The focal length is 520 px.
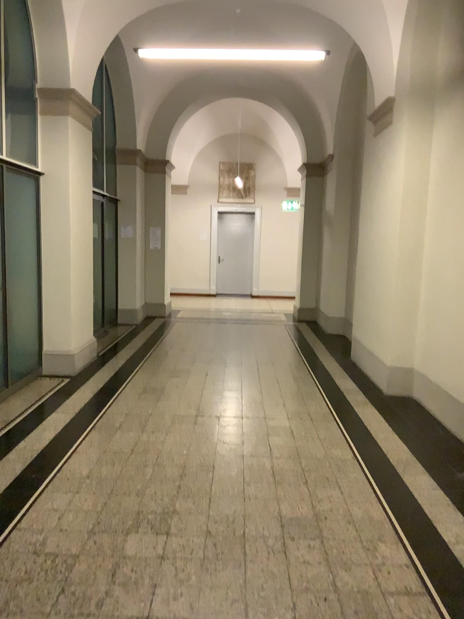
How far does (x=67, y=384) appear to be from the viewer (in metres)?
4.97

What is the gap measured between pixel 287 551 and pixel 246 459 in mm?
1049

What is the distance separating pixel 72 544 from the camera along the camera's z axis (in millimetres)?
2566

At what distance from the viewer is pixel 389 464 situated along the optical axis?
11.8 ft

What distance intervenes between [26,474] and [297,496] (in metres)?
1.72

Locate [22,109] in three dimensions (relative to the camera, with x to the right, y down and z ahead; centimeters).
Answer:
(-198, -183, 489)

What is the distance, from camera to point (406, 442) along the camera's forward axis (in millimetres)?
3982

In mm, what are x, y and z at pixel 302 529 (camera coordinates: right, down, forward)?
(378, 1205, 2750)

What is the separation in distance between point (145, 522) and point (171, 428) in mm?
1356

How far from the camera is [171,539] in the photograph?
8.64 feet

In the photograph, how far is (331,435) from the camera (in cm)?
407

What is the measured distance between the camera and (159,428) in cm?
412

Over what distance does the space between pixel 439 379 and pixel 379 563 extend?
2.50 m

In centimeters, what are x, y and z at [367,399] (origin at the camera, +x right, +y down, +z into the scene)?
(130, 92, 493)

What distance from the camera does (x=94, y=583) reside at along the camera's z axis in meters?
2.28

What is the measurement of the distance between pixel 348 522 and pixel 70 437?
2128 millimetres

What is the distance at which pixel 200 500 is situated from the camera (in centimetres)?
302
